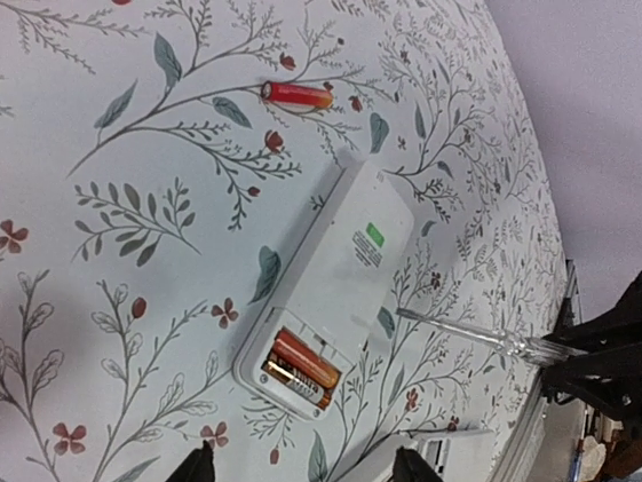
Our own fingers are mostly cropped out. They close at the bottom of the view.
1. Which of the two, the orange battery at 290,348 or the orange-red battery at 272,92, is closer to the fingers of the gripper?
orange battery
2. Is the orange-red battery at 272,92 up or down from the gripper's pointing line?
up
